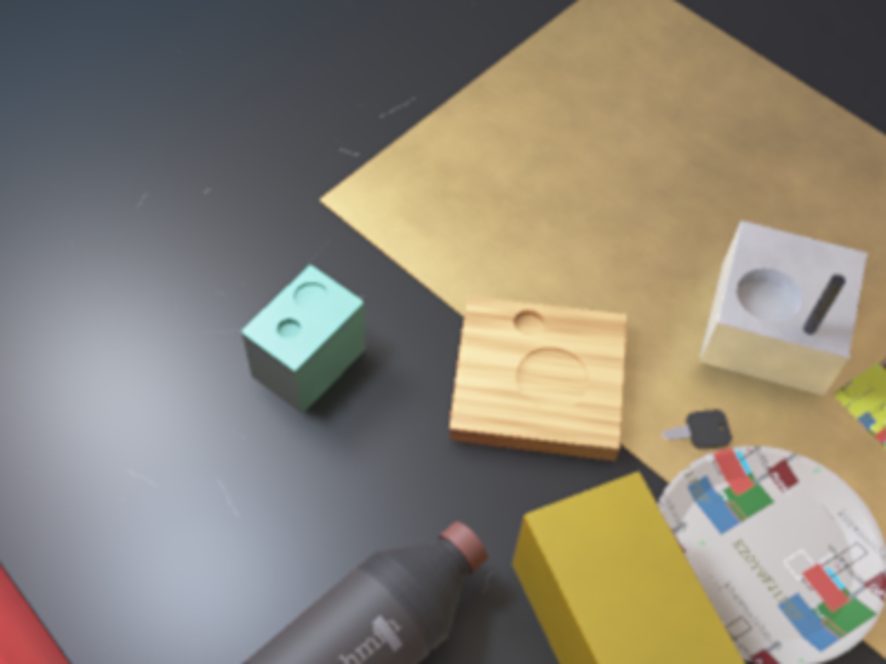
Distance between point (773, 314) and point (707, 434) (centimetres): 9.3 centimeters
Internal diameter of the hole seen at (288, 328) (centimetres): 1.6 centimeters
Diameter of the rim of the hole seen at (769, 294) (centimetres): 4.3 centimeters
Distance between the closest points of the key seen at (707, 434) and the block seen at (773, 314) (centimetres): 3.5 centimeters
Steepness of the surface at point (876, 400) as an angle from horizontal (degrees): 0 deg
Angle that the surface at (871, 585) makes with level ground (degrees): 28 deg
